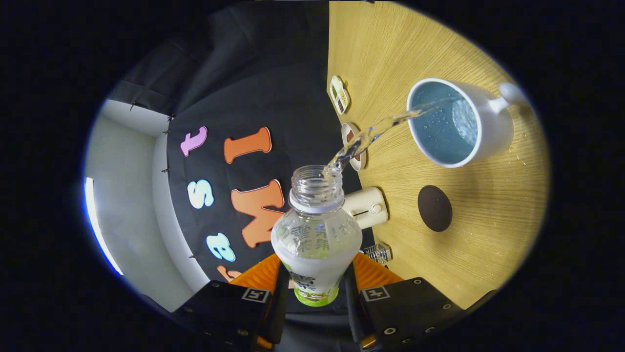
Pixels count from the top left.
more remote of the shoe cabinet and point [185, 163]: Not in the image.
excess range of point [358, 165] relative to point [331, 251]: 50 cm.
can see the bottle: Yes.
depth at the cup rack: Not in frame.
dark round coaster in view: Yes.
